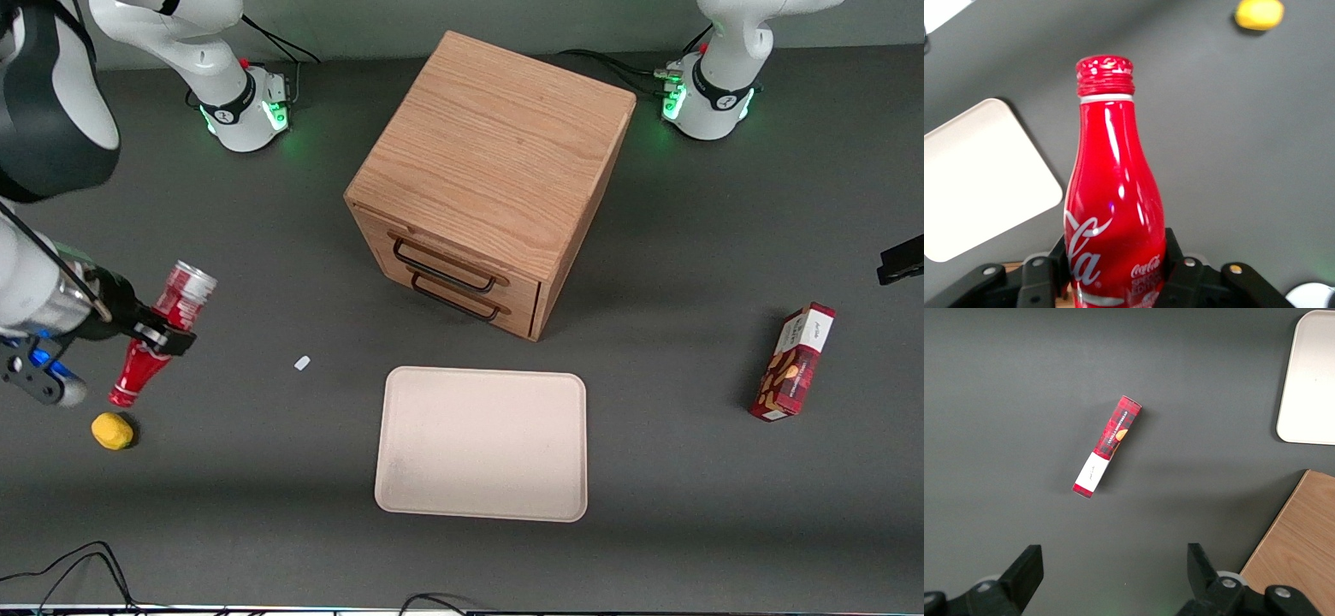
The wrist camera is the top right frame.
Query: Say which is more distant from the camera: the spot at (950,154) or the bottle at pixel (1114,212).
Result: The spot at (950,154)
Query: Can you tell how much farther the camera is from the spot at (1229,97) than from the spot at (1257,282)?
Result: 16.5 inches
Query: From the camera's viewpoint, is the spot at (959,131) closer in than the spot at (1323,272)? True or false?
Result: True
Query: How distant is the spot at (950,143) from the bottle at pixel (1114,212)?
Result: 22.3 inches
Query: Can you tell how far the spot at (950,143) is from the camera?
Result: 20.6 inches
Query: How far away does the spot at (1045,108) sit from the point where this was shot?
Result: 20.1 inches
